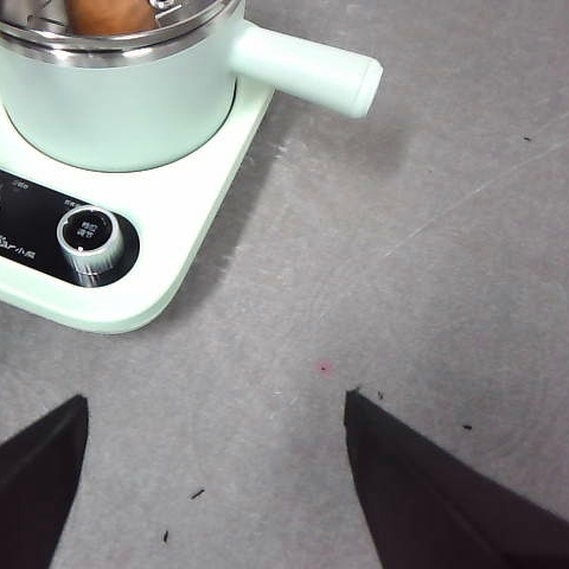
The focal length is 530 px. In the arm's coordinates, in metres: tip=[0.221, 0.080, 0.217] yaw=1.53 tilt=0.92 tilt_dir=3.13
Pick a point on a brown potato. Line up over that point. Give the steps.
Brown potato: at (100, 20)
Where the gripper would land: (222, 526)
Gap right in the image: about -0.068 m
Gap up in the image: about 0.238 m
Image right, in the arm's axes = (cos(yaw), sin(yaw)) = (cos(1.53), sin(1.53)) = (0.041, 0.999)
Image up, in the arm's axes = (-sin(yaw), cos(yaw)) = (-0.999, 0.041)
Move = gap right * image right + gap up * image up = -0.068 * (0.041, 0.999) + 0.238 * (-0.999, 0.041) = (-0.241, -0.058) m
Goal = tip + move = (0.221, 0.080) + (-0.241, -0.058) = (-0.020, 0.022) m
Distance to move = sqrt((-0.241)^2 + (-0.058)^2) = 0.248 m
Already lined up (within 0.02 m)? 0.248 >= 0.02, so no
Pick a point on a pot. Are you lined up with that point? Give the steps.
Pot: at (130, 101)
Where the gripper would land: (222, 526)
Gap right in the image: about -0.048 m
Gap up in the image: about 0.185 m
Image right, in the arm's axes = (cos(yaw), sin(yaw)) = (cos(1.53), sin(1.53)) = (0.041, 0.999)
Image up, in the arm's axes = (-sin(yaw), cos(yaw)) = (-0.999, 0.041)
Move = gap right * image right + gap up * image up = -0.048 * (0.041, 0.999) + 0.185 * (-0.999, 0.041) = (-0.187, -0.040) m
Goal = tip + move = (0.221, 0.080) + (-0.187, -0.040) = (0.034, 0.040) m
Distance to move = sqrt((-0.187)^2 + (-0.040)^2) = 0.191 m
Lined up (within 0.02 m)? 0.191 >= 0.02, so no
